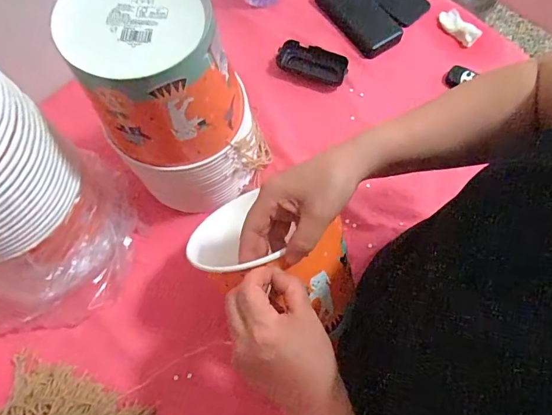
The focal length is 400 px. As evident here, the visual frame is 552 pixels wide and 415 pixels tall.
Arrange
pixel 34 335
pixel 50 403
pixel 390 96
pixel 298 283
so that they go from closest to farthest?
1. pixel 298 283
2. pixel 50 403
3. pixel 34 335
4. pixel 390 96

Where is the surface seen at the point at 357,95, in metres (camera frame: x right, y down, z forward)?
(0.129, -0.176, 0.623)

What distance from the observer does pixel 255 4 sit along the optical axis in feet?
2.23

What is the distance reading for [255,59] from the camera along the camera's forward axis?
2.102 feet

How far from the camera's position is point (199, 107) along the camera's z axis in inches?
15.04

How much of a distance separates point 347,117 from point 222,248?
0.30 meters

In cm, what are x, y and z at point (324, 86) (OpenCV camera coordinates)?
(7.8, -19.1, 62.7)

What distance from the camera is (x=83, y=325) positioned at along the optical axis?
1.689ft

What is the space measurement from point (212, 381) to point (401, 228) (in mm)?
320

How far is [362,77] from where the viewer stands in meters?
0.63

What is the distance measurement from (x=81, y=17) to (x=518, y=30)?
1707mm

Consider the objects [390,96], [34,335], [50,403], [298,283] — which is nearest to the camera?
[298,283]

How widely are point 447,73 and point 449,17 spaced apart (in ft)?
0.36

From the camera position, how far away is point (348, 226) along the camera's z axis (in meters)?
0.56

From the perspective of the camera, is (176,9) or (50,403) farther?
(50,403)

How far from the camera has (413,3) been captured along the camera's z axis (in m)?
0.68

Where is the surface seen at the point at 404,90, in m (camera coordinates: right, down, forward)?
(0.207, -0.188, 0.629)

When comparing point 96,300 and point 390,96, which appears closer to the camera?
point 96,300

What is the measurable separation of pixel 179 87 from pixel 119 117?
69 millimetres

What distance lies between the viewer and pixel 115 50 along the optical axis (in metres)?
0.34

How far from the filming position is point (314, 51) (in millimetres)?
629

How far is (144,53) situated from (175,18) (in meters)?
0.04
